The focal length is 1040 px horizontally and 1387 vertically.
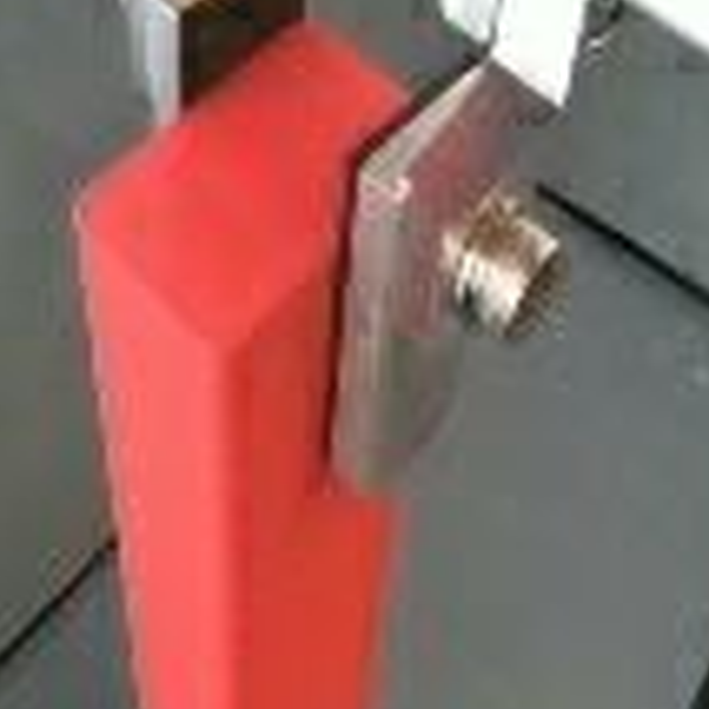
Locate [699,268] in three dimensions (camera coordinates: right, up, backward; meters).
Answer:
(0.196, 0.035, -0.634)

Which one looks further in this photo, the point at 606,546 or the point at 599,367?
the point at 599,367

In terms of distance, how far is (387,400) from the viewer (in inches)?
5.31

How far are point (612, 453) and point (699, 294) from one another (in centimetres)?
11.8

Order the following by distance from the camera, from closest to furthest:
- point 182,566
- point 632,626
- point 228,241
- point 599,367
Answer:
point 228,241
point 182,566
point 632,626
point 599,367

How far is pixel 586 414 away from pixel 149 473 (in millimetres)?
461

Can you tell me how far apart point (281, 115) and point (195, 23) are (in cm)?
1.5

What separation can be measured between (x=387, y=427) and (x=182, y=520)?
3.1cm

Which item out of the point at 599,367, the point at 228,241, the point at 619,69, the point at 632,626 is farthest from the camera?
the point at 619,69

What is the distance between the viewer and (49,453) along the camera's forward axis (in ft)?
1.589

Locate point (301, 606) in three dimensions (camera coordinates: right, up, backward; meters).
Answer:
(-0.009, -0.031, -0.166)

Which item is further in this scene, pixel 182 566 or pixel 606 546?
pixel 606 546

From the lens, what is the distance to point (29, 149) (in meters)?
0.492

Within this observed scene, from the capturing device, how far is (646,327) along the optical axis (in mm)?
621

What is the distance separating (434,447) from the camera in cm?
55.8

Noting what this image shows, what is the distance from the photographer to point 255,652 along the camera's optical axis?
0.527ft

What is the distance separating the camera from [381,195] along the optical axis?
0.118m

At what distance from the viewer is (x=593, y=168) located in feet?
2.186

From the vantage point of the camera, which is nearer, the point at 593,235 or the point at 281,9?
the point at 281,9

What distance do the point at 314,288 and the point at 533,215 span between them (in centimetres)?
56.2

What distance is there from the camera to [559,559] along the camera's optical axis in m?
0.522

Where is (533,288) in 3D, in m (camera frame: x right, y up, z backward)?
(0.019, 0.005, -0.120)
